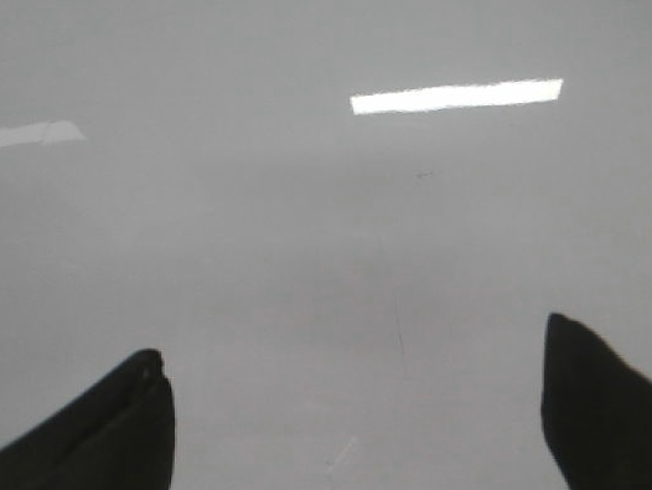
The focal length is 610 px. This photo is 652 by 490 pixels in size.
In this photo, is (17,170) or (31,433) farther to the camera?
(17,170)

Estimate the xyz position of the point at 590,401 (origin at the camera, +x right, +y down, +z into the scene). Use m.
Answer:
(0.041, 0.024, 0.096)

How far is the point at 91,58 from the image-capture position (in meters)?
0.357

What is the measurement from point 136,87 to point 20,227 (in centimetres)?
11.1

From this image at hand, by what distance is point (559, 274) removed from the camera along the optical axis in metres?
0.333

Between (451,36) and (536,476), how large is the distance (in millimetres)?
251

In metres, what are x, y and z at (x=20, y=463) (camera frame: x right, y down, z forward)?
(-0.038, 0.027, 0.079)

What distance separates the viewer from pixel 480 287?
13.39 inches

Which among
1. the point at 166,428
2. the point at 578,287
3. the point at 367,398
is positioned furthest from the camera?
the point at 367,398

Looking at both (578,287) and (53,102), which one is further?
(53,102)

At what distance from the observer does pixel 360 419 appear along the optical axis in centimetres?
36.2

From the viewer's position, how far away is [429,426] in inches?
14.01

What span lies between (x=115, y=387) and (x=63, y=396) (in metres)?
0.319

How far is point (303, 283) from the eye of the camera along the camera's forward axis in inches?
13.95

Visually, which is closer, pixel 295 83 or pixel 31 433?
pixel 31 433

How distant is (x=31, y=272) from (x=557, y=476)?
328 millimetres

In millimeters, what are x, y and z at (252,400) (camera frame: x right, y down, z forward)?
(-44, 92, 369)

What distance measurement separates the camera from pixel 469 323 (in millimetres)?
343

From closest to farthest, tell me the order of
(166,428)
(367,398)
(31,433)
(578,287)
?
(31,433) < (166,428) < (578,287) < (367,398)

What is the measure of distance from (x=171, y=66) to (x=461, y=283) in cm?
20.6

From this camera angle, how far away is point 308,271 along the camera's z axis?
35.3 centimetres

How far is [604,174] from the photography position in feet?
1.064
